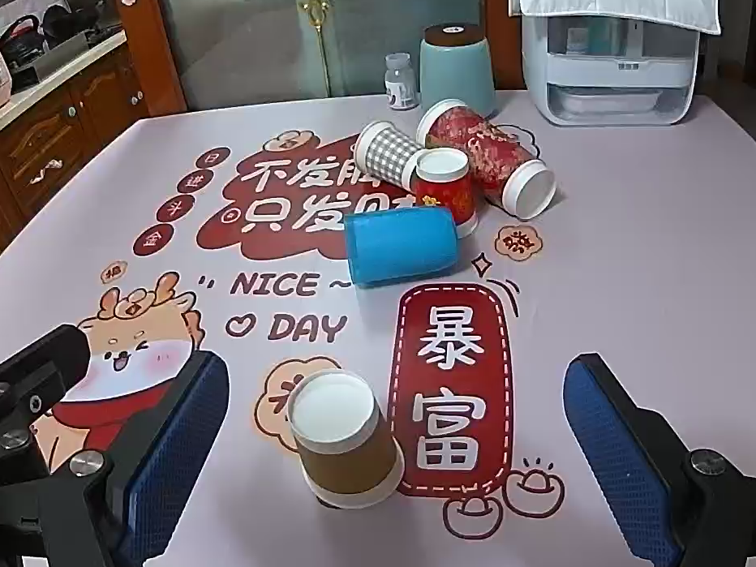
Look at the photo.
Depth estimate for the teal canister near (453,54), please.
Approximately 67.0 centimetres.
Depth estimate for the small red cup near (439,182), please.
Approximately 49.6 centimetres.
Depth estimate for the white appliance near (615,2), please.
Approximately 55.4 centimetres.
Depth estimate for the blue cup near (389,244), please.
Approximately 45.5 centimetres.
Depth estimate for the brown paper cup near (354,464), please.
Approximately 28.0 centimetres.
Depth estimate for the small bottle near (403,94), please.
Approximately 78.9 centimetres.
